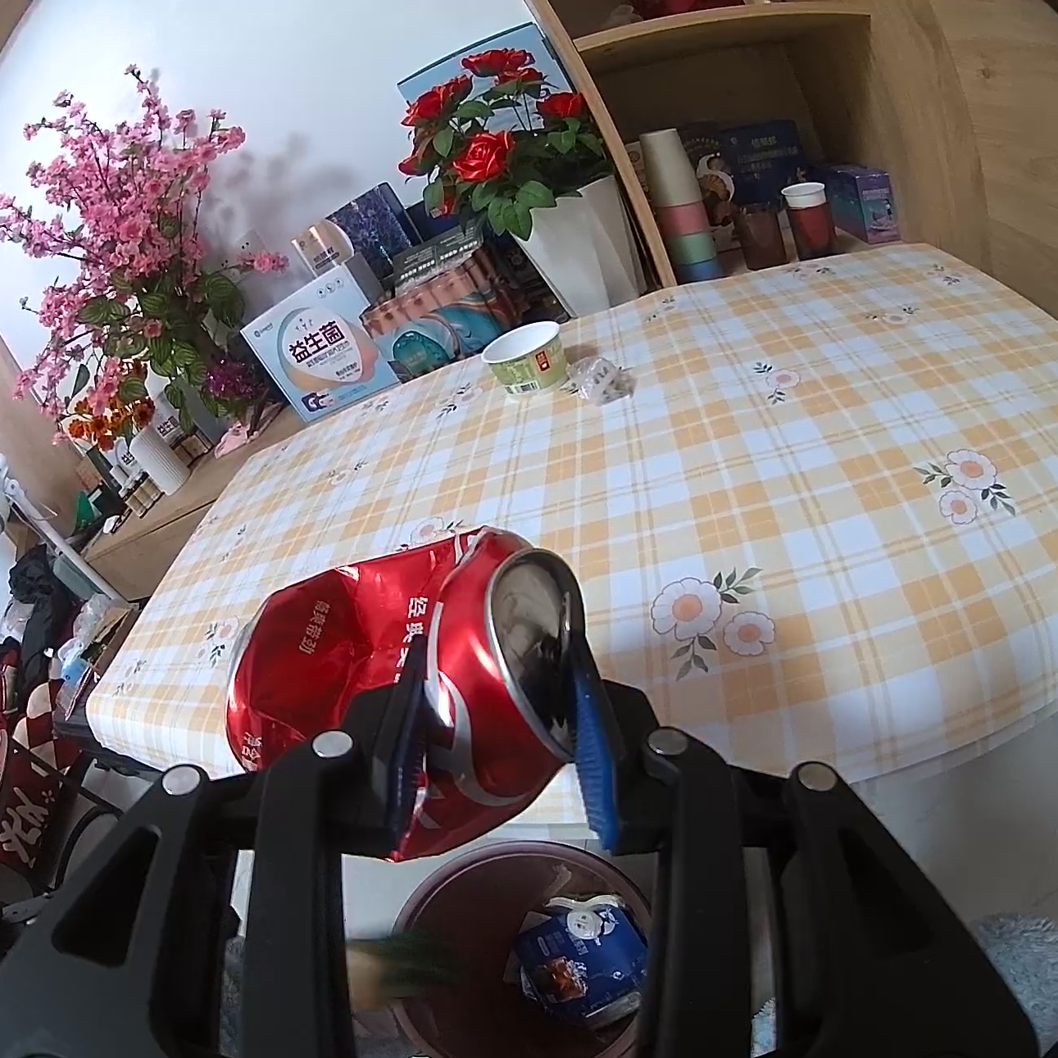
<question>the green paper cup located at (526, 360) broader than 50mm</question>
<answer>yes</answer>
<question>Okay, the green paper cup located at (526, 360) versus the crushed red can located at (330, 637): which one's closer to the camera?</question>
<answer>the crushed red can</answer>
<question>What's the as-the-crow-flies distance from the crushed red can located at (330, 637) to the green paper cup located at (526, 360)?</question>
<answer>38.8cm</answer>
